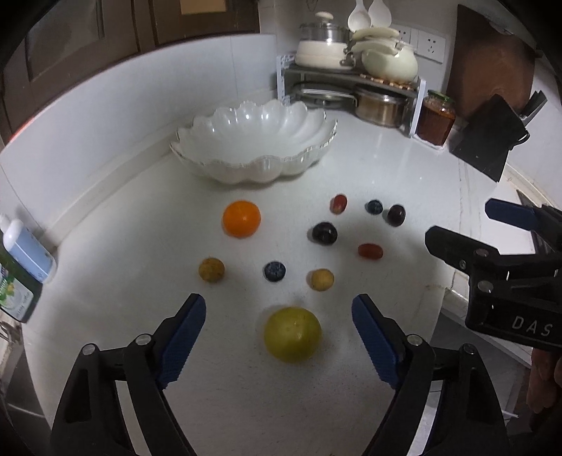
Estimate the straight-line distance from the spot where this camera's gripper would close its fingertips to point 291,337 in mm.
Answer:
44

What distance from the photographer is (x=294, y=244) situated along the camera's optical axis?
24.9cm

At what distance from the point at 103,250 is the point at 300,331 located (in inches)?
12.26

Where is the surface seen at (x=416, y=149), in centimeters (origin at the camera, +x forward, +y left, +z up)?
(40.8, -32.9, 21.3)

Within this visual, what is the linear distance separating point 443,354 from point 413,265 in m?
0.19

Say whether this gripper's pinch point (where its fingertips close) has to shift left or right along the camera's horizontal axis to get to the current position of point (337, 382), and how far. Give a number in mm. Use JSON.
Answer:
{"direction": "right", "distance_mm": 51}

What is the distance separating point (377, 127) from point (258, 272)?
1.653 feet

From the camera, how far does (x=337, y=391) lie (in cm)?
14.7

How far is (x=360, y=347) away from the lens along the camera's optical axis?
171 mm

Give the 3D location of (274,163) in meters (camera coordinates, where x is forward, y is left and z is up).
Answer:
(0.252, 0.005, 0.090)

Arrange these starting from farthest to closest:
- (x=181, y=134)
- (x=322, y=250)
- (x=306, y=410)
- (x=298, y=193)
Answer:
1. (x=181, y=134)
2. (x=298, y=193)
3. (x=322, y=250)
4. (x=306, y=410)

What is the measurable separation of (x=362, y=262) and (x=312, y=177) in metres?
0.17

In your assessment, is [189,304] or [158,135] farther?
[158,135]

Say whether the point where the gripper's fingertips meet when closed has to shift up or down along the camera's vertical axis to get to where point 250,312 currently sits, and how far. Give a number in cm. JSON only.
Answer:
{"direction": "down", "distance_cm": 3.8}

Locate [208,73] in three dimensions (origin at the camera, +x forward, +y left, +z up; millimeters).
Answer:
(390, 170, 397)

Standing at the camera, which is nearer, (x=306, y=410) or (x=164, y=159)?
(x=306, y=410)

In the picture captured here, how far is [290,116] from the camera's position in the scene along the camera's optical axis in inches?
16.05

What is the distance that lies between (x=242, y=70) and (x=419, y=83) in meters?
0.46

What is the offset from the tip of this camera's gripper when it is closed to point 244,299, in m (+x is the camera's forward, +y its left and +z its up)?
(0.078, 0.034, -0.027)

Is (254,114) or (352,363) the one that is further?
(254,114)

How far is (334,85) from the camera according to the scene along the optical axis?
60.0 centimetres

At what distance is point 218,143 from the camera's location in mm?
388

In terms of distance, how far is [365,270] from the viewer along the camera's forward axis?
0.729ft

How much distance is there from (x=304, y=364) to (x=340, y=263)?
0.11 metres

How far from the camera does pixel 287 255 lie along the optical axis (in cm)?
24.0

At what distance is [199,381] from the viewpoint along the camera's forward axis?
155mm

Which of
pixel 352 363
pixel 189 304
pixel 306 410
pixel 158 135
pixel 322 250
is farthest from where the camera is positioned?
pixel 158 135
